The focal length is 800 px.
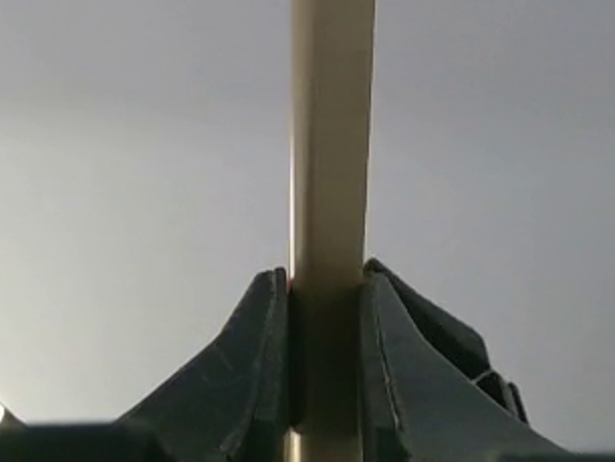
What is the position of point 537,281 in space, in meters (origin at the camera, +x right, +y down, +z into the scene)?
(0.204, 0.044, 0.700)

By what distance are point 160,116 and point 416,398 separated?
1.828 ft

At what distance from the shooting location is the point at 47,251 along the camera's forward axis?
2.291 ft

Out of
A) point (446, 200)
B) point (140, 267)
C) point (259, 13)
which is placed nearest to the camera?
point (259, 13)

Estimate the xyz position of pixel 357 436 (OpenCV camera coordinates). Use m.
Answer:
(0.009, 0.035, 0.136)

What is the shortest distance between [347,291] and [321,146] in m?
0.02

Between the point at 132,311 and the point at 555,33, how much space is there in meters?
0.44

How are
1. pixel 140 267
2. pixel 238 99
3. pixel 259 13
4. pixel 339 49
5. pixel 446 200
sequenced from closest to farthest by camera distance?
pixel 339 49 < pixel 259 13 < pixel 238 99 < pixel 446 200 < pixel 140 267

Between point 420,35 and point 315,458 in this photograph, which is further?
point 420,35

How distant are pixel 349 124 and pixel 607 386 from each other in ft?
2.39

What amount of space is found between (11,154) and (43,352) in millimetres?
218

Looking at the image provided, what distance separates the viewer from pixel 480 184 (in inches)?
25.32

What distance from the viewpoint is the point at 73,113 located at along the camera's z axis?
0.62 m

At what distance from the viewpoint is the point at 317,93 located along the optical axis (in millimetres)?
120

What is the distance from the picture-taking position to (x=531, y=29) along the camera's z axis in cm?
56.7

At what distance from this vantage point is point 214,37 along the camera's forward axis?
1.899 ft

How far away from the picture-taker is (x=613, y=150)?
62.2 centimetres

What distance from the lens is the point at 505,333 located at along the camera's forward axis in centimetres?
73.7

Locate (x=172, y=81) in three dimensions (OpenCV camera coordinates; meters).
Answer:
(-0.102, -0.113, 0.601)

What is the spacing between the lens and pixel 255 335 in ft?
0.35

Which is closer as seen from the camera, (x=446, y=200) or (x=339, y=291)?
(x=339, y=291)

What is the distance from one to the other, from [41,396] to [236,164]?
0.34m

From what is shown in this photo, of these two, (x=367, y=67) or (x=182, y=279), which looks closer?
(x=367, y=67)
